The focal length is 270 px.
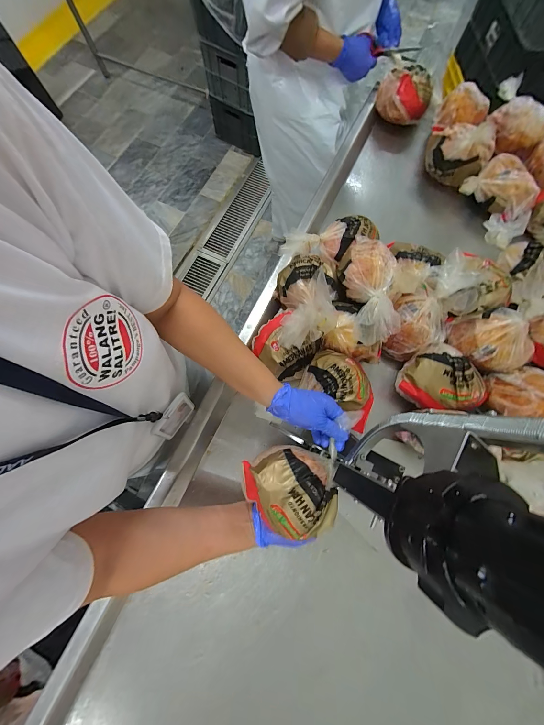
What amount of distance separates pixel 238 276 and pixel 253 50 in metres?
0.94

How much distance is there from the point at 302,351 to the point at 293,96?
2.378ft

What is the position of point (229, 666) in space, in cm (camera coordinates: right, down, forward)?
(-6.7, 49.2, 47.4)

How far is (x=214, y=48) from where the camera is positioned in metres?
1.26

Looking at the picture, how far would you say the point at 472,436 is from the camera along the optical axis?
9.38 inches

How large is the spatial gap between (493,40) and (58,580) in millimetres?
2005

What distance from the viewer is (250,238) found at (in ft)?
5.08

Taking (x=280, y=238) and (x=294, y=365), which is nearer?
(x=294, y=365)

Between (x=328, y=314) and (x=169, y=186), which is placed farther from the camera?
(x=169, y=186)

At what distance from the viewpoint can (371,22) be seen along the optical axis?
606 millimetres

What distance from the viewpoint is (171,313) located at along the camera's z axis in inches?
14.12

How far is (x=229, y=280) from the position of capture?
1.48m

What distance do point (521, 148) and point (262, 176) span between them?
1369 mm

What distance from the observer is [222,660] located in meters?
0.47

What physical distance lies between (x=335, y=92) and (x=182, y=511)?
104.9 cm

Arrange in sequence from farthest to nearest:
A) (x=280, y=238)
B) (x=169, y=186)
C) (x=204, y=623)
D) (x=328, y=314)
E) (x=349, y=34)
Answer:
(x=169, y=186), (x=280, y=238), (x=349, y=34), (x=204, y=623), (x=328, y=314)

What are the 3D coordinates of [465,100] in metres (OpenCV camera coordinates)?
(0.460, -0.622, 0.579)

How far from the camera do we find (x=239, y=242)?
1563mm

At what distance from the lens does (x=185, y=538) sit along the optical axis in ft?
1.30

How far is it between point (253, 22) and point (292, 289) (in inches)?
23.98

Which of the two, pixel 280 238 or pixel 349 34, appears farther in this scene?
pixel 280 238

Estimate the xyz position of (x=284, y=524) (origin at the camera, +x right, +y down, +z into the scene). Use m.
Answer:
(0.018, 0.215, 0.376)

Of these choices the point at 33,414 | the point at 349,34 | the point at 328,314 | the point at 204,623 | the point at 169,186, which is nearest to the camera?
the point at 33,414
